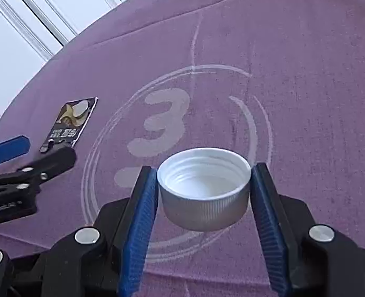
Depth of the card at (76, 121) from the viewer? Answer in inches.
I'd estimate 12.1 inches.
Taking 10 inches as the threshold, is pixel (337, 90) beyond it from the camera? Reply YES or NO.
NO
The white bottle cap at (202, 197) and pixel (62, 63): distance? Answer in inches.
It comes to 14.3 inches.
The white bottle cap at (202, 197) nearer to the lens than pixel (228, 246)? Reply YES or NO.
YES
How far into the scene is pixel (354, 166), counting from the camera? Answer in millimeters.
Looks like 141 millimeters.
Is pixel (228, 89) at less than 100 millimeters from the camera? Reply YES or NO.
NO
